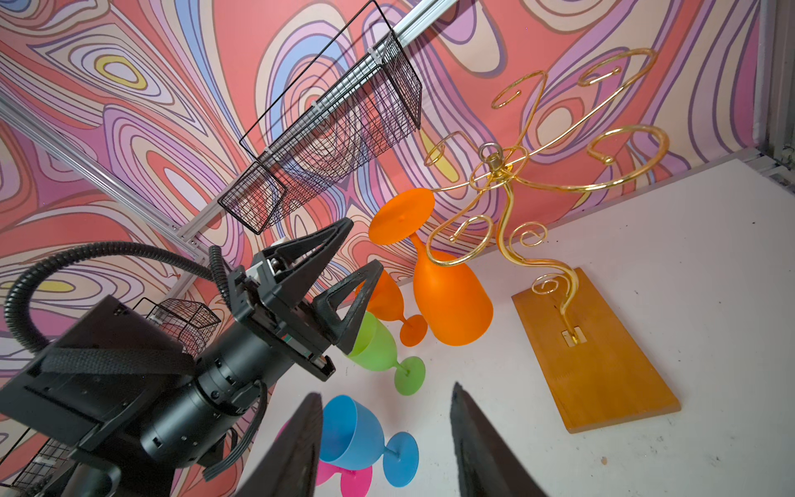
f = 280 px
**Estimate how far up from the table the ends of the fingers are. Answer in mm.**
394

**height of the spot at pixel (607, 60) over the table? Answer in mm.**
233

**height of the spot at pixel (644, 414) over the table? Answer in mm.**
15

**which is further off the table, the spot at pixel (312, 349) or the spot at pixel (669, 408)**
spot at pixel (312, 349)

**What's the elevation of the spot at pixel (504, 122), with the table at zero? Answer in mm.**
227

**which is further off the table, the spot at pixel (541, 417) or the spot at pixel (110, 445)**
spot at pixel (110, 445)

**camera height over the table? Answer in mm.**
471

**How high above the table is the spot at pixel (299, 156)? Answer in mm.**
404

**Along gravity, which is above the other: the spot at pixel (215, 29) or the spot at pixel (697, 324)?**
spot at pixel (215, 29)

